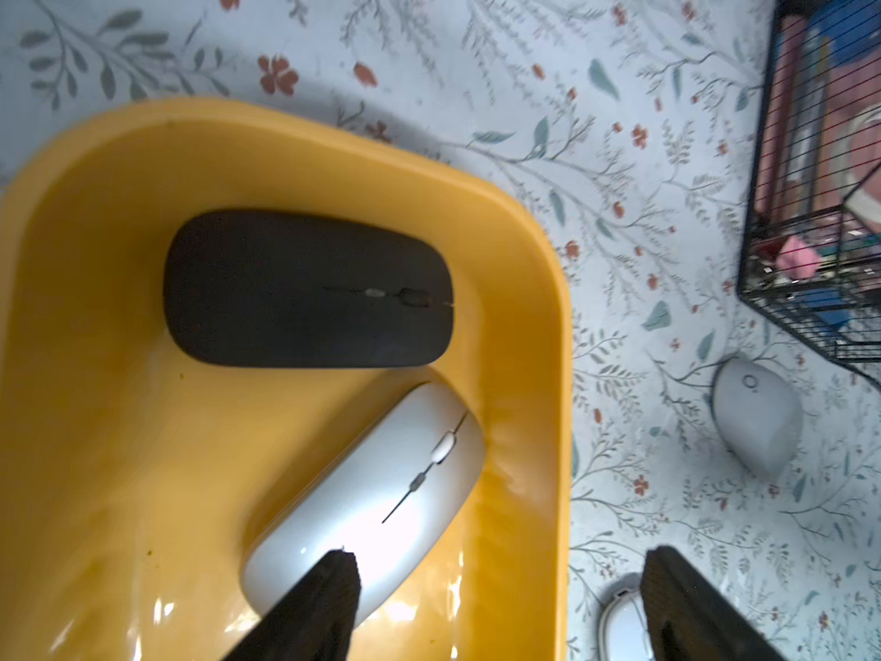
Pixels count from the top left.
Operator: How far past the fingertips, in the pointing direction, is the black mouse near (300, 288) (inches)? A rough figure will do.
Robot: Around 3 inches.
Operator: side-to-side offset of the storage box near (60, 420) from fingertips
(Unit: inches) A rough figure will do.
Robot: Left 5 inches.
Operator: gripper axis vs the black mouse near (300, 288): inside 1 inch?
Robot: No.
Operator: For alignment with the silver mouse near (373, 498), would you move the gripper left or right?
Robot: Left.
Operator: Along the direction of approach, how far does the silver mouse near (373, 498) lie ahead of the tips (inches)? A rough figure will do.
Robot: Around 2 inches.
Operator: Along the approach direction, how far must the gripper still advance to reach the storage box (inches)? A rough figure will do.
Robot: Around 1 inch.
Operator: Robot, how far up or down in your own frame do you need to shift to line up with the storage box (inches)? A rough figure will do.
Robot: Up 1 inch.
